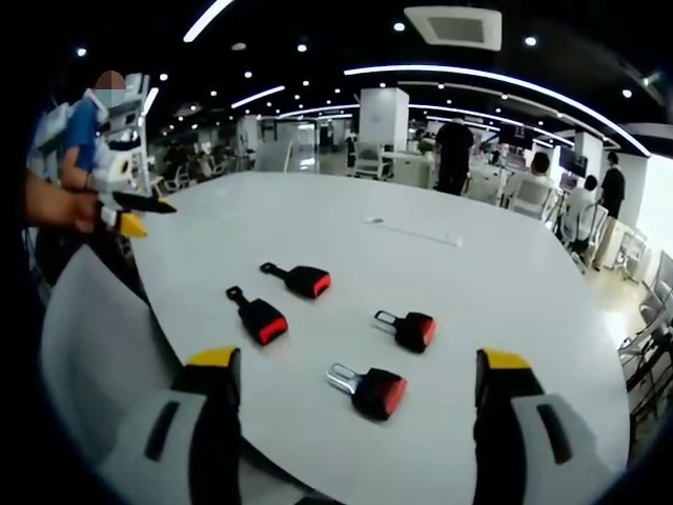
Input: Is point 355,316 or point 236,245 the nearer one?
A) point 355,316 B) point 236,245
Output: A
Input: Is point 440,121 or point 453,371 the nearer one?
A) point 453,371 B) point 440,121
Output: A
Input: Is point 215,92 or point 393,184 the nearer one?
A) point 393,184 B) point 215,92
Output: A
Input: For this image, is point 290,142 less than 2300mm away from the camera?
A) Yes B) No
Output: A
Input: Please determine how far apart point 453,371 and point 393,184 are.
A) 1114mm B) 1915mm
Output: A
